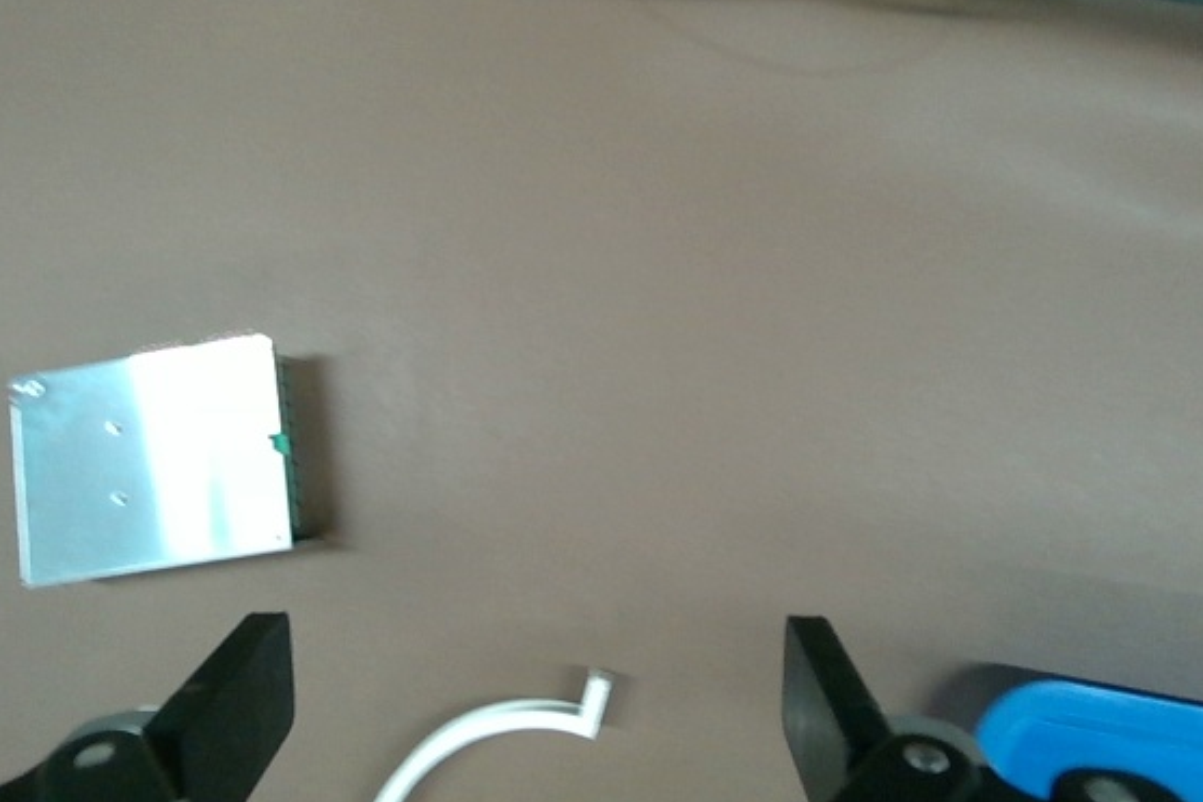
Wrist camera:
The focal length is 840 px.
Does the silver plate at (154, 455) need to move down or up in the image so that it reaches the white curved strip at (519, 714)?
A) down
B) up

A)

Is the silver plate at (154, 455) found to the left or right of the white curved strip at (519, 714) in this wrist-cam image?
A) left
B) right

A)

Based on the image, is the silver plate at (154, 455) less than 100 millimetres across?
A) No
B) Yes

A)

